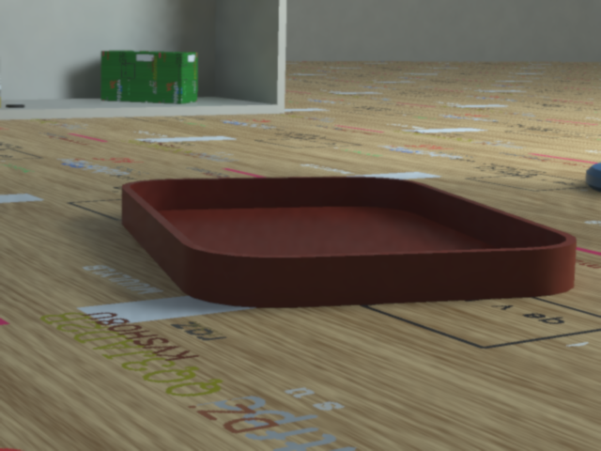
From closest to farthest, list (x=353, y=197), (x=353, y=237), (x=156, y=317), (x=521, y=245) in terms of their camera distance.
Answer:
(x=156, y=317)
(x=521, y=245)
(x=353, y=237)
(x=353, y=197)

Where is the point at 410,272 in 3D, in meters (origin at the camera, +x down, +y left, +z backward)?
(0.023, -0.054, -0.607)

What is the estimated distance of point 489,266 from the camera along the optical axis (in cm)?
61.9

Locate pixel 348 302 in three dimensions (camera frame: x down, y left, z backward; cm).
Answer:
(3.7, -2.3, -60.1)

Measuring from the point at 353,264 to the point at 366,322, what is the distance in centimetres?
4.0

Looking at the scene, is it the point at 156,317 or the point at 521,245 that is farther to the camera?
the point at 521,245

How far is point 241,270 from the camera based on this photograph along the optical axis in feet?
1.937

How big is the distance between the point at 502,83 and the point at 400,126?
141.7cm

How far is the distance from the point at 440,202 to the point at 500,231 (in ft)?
0.303

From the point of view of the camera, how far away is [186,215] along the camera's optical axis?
84.7 cm

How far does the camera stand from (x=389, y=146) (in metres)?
1.395

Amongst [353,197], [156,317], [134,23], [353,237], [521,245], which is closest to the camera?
[156,317]

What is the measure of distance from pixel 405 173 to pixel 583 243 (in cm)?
36.8

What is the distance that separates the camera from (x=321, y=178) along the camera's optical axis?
897 mm

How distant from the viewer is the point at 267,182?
0.887 m

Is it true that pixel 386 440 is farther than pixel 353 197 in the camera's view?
No

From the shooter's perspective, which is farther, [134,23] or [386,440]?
[134,23]

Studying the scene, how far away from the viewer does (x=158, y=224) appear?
687mm

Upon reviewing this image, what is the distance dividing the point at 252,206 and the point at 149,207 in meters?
0.159

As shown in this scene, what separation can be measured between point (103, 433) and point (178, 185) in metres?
0.471

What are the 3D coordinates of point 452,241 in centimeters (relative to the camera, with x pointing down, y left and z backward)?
(1.0, -9.4, -77.1)

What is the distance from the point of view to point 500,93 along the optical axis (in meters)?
2.552

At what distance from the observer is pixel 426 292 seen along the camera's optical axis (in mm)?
611
